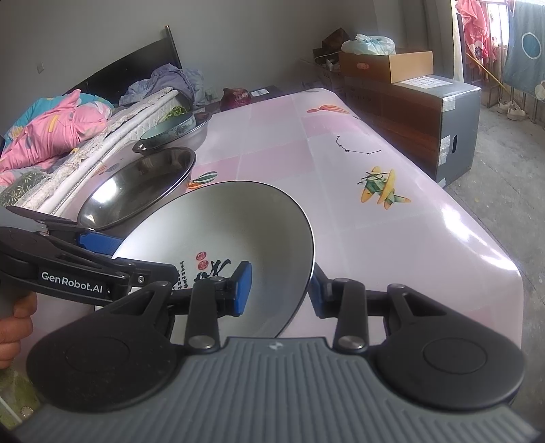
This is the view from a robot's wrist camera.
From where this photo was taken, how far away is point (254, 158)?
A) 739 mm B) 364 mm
B
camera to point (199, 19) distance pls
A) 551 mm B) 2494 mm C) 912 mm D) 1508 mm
D
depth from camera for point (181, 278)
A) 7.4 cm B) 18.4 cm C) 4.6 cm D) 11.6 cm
B
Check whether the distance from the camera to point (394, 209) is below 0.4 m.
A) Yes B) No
A
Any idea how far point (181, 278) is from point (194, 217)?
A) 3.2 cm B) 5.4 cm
B
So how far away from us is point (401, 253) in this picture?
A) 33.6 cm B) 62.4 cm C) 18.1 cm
C
